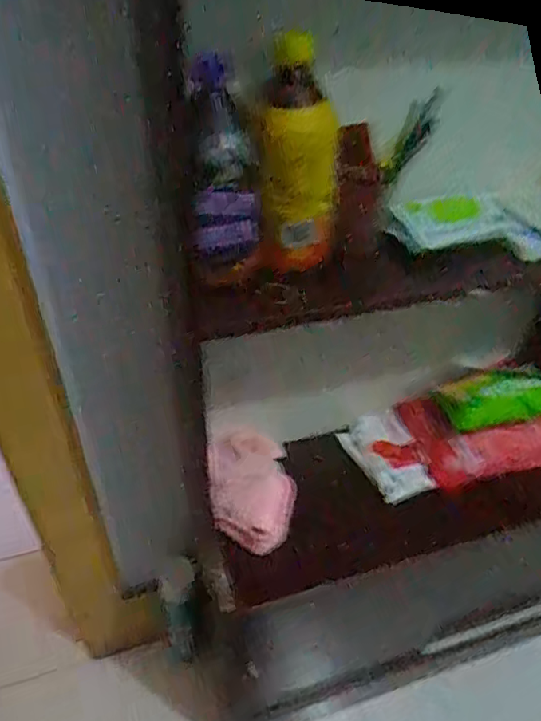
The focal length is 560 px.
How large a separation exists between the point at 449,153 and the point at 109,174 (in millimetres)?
393

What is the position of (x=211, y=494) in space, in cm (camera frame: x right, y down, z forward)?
(-8.1, 18.1, 76.7)

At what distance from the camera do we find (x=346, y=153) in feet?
1.901

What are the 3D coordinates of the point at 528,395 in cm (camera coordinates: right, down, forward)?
(39.0, 5.2, 85.4)

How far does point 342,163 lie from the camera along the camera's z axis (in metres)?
0.592

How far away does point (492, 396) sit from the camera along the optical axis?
0.851 meters

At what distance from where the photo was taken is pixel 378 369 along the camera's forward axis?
89.1 centimetres

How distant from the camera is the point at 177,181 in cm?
50.6

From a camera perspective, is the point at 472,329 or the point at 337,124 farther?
the point at 472,329

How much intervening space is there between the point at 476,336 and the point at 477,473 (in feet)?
0.705

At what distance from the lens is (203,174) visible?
0.521 metres

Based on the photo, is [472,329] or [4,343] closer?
[4,343]

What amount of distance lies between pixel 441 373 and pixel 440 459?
0.152m

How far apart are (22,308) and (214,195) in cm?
18.9

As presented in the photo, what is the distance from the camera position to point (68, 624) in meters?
0.793

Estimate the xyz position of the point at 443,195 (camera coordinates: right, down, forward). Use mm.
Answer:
(201, -193, 657)

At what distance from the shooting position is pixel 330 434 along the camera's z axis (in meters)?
0.953

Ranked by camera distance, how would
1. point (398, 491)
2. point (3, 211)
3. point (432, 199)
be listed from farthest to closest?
point (398, 491) > point (432, 199) > point (3, 211)

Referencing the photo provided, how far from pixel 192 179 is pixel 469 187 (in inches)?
13.62

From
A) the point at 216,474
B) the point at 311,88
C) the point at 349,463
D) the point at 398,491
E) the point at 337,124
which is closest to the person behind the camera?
the point at 311,88

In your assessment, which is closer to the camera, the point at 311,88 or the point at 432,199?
the point at 311,88

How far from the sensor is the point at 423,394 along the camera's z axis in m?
0.945

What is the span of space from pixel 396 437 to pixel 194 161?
0.618 meters
